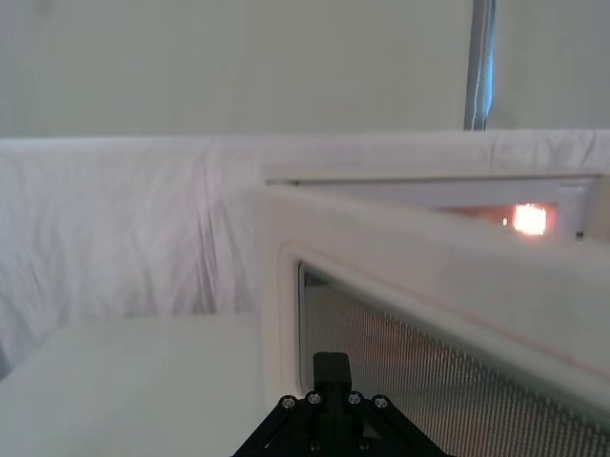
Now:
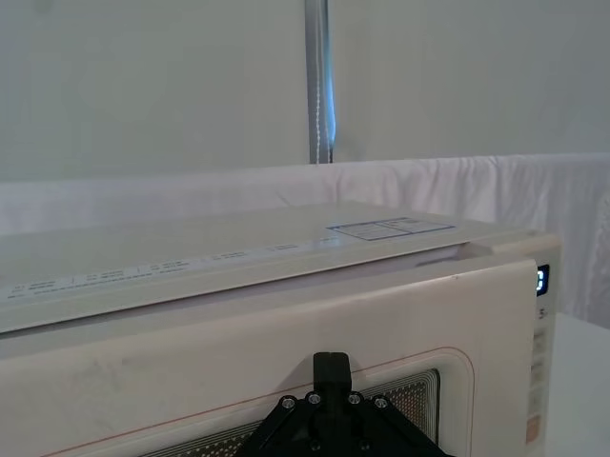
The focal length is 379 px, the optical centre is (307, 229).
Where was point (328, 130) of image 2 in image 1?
[484, 103]
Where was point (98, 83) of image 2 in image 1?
[305, 68]
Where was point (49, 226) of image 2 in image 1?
[287, 164]
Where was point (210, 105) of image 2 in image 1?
[384, 83]
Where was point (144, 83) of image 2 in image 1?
[336, 67]
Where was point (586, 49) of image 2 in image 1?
out of view
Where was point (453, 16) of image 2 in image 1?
out of view
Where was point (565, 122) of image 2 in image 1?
out of view
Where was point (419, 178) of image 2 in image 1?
[572, 146]
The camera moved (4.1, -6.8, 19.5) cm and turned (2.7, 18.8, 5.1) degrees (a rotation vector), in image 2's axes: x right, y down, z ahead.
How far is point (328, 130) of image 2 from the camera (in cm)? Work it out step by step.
Same point in image 1: (484, 103)
Lens distortion: small
Corrected for the turn = (484, 103) rotated by (-2.7, -18.8, -5.1) degrees = (337, 124)
Shift in x = 337 - 328 = 9 px, too small to triangulate
Depth by eye: about 83.2 cm
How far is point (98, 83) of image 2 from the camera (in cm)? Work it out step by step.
Same point in image 1: (305, 68)
Lens distortion: small
Corrected for the turn = (305, 68) rotated by (-2.7, -18.8, -5.1) degrees = (163, 86)
Shift in x = 163 - 98 = 65 px
Pixels from centre = 163 - 307 = -144 px
Depth = (focal length * move right - pixels from centre * move ahead) / shift = (379 * 4.1 - (-144) * 19.5) / 65 = (1553.9 - (-2808)) / 65 = 4361.9 / 65 = 67.1 cm
